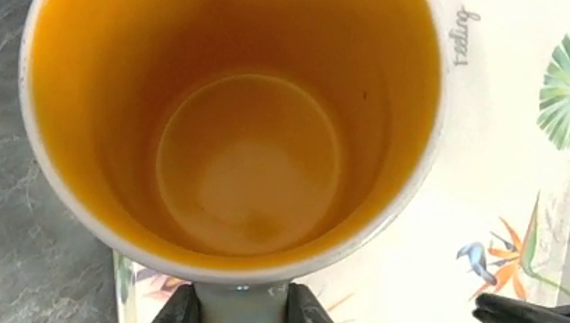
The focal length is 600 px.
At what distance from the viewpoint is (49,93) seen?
12.3 cm

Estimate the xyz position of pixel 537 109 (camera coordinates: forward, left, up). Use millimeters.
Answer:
(349, -140, 28)

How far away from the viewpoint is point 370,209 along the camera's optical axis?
0.126 m

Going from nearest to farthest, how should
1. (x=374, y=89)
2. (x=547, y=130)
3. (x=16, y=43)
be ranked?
(x=374, y=89), (x=16, y=43), (x=547, y=130)

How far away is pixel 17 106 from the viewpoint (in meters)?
0.218

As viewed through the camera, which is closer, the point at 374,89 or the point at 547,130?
the point at 374,89

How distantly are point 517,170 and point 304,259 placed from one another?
0.878 feet

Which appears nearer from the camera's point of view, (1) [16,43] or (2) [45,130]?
(2) [45,130]

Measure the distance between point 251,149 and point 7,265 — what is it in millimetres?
116

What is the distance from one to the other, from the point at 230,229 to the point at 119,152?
4.0cm

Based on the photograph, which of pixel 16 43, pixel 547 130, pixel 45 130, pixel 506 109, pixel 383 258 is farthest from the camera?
pixel 547 130

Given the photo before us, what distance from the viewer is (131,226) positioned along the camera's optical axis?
125 mm

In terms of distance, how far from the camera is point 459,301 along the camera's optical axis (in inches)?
13.79

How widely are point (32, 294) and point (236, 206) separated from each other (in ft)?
0.360

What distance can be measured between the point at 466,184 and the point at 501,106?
0.045 meters

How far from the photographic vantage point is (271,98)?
18.1cm

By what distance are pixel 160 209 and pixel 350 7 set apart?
7.5 cm

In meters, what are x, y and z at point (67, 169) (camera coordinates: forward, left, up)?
(0.119, 0.044, -0.002)

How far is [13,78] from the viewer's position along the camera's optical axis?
215 millimetres

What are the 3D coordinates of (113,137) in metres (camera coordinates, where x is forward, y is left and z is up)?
(0.153, 0.044, 0.006)

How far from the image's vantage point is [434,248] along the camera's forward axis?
33.1cm

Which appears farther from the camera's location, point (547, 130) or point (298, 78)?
point (547, 130)

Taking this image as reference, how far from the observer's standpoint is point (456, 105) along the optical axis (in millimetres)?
316
